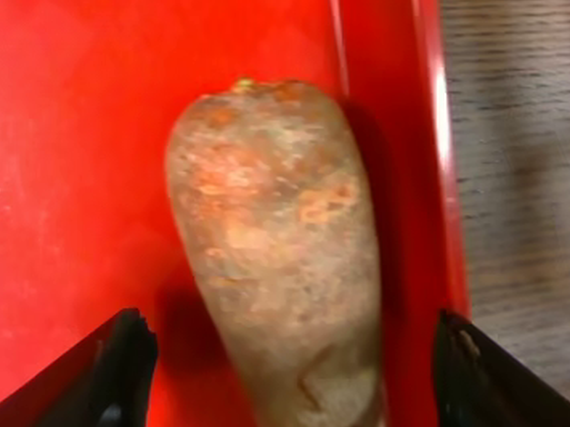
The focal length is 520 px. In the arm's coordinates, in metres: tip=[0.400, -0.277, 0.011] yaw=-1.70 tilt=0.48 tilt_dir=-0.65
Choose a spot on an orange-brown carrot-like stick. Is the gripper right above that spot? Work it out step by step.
Orange-brown carrot-like stick: at (278, 248)
Where the gripper would land: (287, 336)
Offset right in the image ≈ -0.006 m
Offset up in the image ≈ 0.021 m
Image right, in the arm's axes = (cos(yaw), sin(yaw)) = (cos(-1.70), sin(-1.70)) = (-0.129, -0.992)
Image up, in the arm's axes = (-sin(yaw), cos(yaw)) = (0.992, -0.129)
Move = offset right × image right + offset up × image up = -0.006 × (-0.129, -0.992) + 0.021 × (0.992, -0.129) = (0.022, 0.003) m
Goal = tip + move = (0.400, -0.277) + (0.022, 0.003) = (0.422, -0.274) m
Length of the move = √(0.022² + 0.003²) = 0.022 m
Lined up (within 0.02 m)? 0.022 ≥ 0.02, so no
